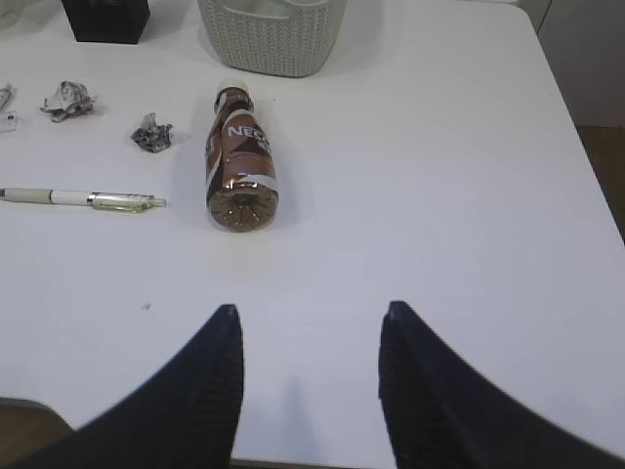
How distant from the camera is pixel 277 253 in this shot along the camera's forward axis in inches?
15.58

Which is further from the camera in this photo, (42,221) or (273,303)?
(42,221)

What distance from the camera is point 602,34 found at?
1.381 metres

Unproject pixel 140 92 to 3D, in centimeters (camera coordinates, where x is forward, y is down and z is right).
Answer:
(51.6, -13.2, -18.7)

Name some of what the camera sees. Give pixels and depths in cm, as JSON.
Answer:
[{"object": "coffee", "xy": [239, 159], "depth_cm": 37.8}]

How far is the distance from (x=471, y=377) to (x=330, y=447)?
255mm

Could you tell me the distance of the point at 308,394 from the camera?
32.7cm

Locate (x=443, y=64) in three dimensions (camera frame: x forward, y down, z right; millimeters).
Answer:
(574, -180, 154)

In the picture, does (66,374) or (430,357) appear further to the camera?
(66,374)

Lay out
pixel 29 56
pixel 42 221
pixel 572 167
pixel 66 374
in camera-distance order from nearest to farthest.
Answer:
1. pixel 66 374
2. pixel 42 221
3. pixel 572 167
4. pixel 29 56

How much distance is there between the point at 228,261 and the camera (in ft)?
1.276

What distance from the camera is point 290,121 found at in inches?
19.62

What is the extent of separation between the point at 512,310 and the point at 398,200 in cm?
13.2

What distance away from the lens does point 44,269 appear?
37.7 centimetres

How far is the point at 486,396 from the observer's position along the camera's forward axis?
0.254 feet

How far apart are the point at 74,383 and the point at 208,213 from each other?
0.163 meters

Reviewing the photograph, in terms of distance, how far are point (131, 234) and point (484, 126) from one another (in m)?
0.365

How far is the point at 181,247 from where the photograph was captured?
0.395 m
